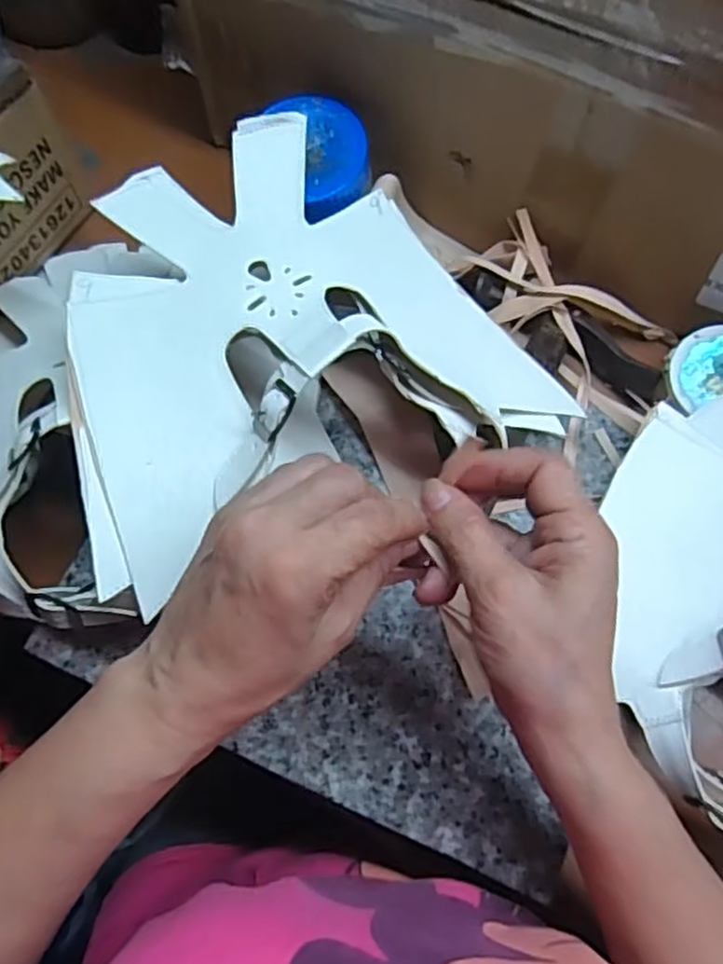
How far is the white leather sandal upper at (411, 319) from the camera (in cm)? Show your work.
Endpoints: (101, 599), (567, 392)
True size ~ 25.9 cm
Size in pixels = sqrt((567 - 101)**2 + (599 - 392)**2) = 510 px
Focal length ~ 720 px
Distance from the camera = focal length * true size / size in pixels = 720 * 25.9 / 510 = 36.6 cm
